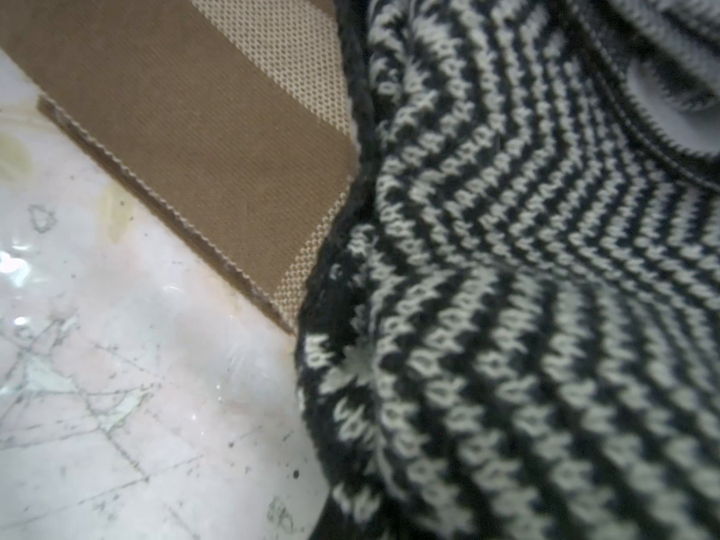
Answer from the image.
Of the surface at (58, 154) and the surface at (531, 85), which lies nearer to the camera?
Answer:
the surface at (531, 85)
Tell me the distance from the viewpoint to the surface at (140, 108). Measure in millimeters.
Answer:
~112 millimeters
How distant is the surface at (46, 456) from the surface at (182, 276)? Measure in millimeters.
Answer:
~61 millimeters
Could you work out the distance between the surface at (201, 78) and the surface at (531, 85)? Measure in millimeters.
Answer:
~113 millimeters
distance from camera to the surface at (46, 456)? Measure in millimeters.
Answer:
~97 millimeters
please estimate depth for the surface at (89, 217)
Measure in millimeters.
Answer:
~112 millimeters
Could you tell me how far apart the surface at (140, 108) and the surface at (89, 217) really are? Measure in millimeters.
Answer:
~41 millimeters
